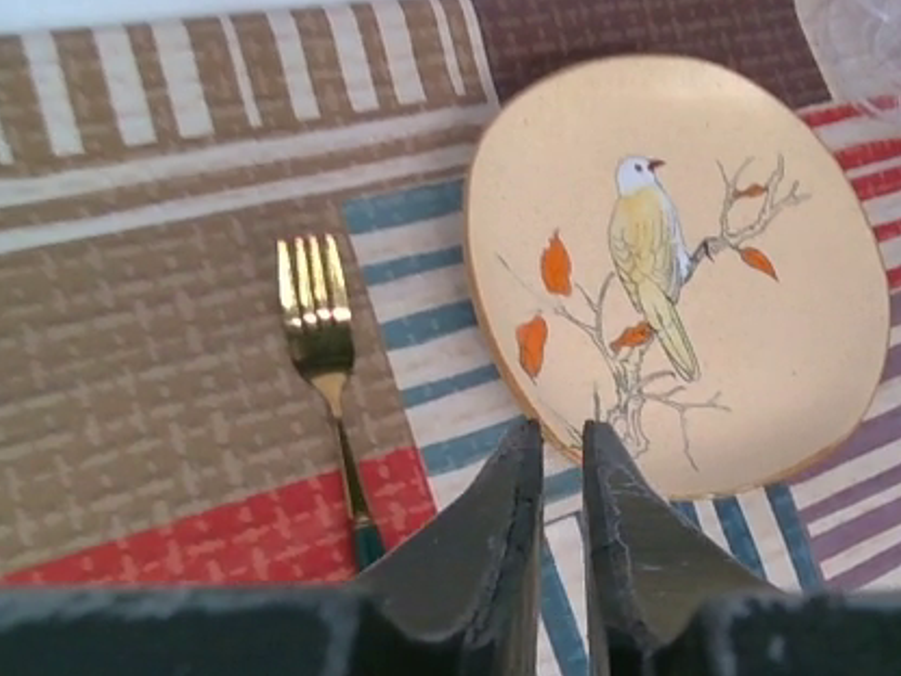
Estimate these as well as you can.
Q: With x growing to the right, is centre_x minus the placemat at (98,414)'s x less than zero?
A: no
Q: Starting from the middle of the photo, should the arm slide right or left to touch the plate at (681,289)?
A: right
